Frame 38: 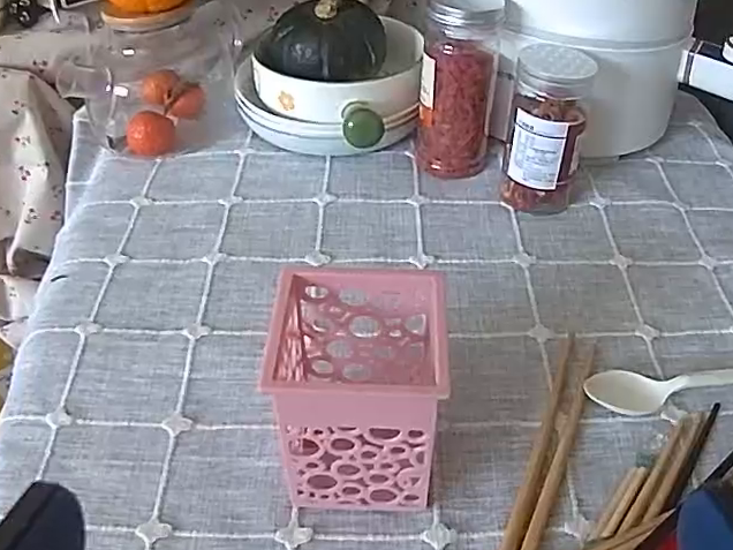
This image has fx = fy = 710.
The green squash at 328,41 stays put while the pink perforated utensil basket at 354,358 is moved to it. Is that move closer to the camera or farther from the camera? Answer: Farther.
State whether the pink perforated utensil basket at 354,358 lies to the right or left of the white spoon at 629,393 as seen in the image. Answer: Left.
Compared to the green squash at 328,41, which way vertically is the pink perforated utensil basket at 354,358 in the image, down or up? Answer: Down.
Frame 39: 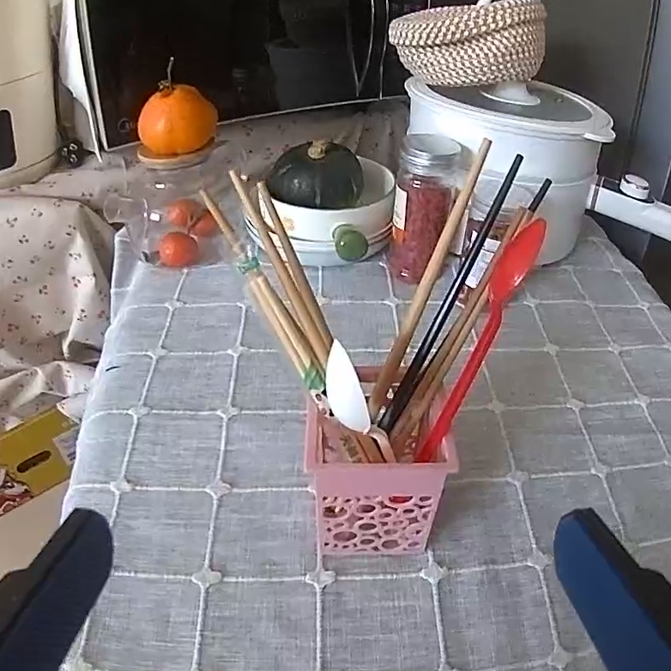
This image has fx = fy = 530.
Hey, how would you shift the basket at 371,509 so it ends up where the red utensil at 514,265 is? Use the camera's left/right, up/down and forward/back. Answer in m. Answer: Right by 0.060 m / up by 0.124 m / back by 0.063 m.
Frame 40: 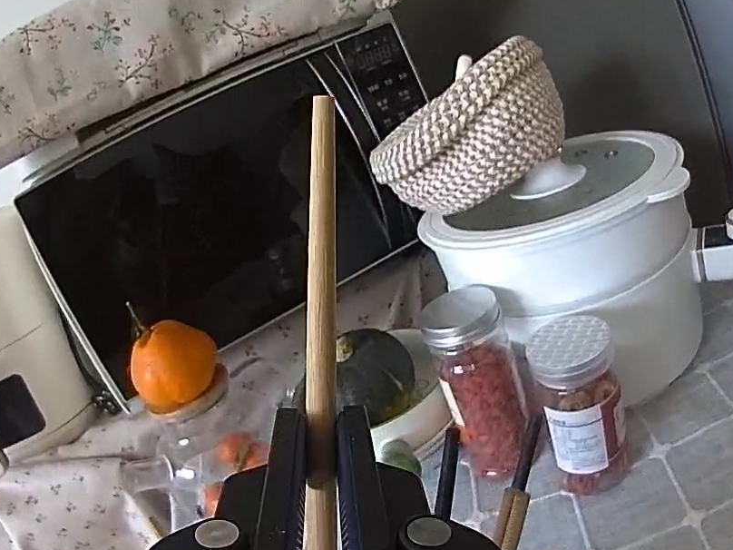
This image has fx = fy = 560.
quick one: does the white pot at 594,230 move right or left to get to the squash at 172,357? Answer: Left.
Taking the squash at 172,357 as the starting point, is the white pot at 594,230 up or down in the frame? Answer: Up.
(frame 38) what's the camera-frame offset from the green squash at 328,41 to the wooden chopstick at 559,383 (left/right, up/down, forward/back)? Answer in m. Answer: Right by 0.145 m / down by 0.254 m / back by 0.144 m.
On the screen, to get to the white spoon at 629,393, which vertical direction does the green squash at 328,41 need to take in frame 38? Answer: Down.
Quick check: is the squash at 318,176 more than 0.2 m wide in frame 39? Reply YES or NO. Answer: NO.
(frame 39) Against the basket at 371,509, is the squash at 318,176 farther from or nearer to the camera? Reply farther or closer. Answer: Farther.
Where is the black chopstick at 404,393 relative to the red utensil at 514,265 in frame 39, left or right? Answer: Left.
